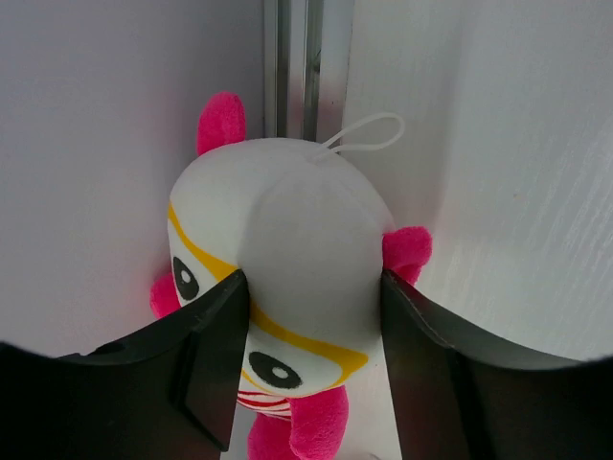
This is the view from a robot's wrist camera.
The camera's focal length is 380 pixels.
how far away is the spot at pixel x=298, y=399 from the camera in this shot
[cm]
17.4 cm
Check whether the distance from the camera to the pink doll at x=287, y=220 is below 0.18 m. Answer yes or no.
yes
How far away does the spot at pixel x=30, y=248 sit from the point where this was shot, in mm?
147 mm
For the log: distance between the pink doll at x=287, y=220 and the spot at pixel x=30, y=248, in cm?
10.7 cm
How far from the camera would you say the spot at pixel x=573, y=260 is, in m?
0.138 m
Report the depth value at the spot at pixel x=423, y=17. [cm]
13.4 cm
